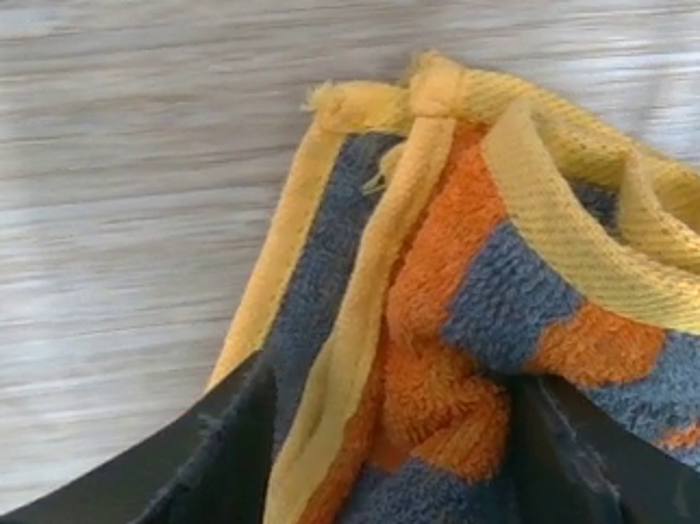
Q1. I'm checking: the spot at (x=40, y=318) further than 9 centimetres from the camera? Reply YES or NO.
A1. YES

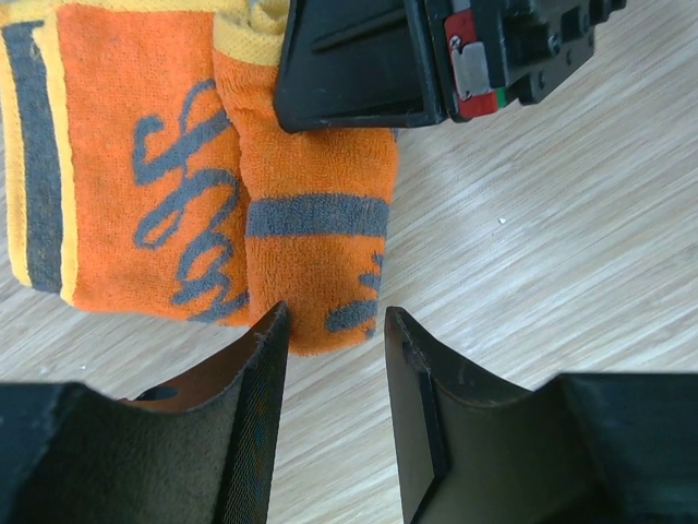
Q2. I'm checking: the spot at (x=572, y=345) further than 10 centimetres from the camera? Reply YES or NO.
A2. YES

